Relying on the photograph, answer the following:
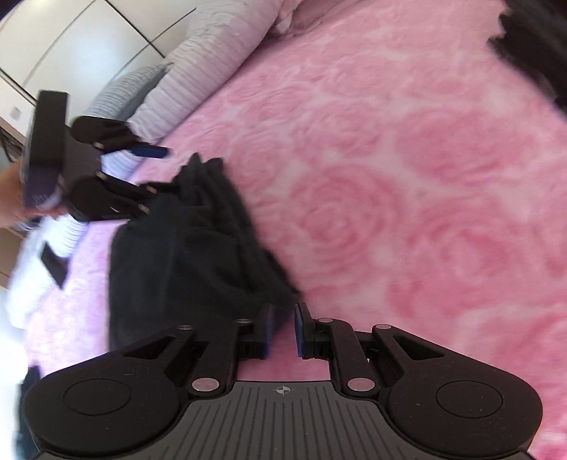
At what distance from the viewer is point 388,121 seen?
226 millimetres

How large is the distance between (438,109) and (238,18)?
49.6 cm

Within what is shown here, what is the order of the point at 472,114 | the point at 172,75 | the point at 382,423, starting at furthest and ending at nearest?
the point at 172,75, the point at 472,114, the point at 382,423

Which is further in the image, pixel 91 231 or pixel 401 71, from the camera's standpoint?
pixel 91 231

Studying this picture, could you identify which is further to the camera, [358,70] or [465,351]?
[358,70]

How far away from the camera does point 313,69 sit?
1.113 feet

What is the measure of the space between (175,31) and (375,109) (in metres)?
1.806

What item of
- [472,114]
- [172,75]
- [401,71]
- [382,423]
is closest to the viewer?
[382,423]

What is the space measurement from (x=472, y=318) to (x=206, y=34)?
67.2 centimetres

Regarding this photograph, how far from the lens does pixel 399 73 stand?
0.807ft

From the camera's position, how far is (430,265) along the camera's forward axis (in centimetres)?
15.4

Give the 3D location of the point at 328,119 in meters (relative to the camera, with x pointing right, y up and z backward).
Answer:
(0.057, 0.140, -0.272)

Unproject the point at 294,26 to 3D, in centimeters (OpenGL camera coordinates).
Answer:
(3.8, 51.6, -46.7)

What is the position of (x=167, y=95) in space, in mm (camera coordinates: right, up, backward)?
(-257, 346, -506)

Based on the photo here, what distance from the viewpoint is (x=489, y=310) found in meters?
0.118

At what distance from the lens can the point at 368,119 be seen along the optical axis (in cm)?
24.1

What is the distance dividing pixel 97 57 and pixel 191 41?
147.1 cm

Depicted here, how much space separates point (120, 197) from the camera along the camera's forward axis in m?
0.244

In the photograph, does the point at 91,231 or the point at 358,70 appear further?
the point at 91,231

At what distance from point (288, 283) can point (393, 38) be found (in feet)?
1.294

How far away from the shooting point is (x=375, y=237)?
7.34 inches

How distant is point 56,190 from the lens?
0.199 meters

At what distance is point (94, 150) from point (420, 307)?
34.1 centimetres
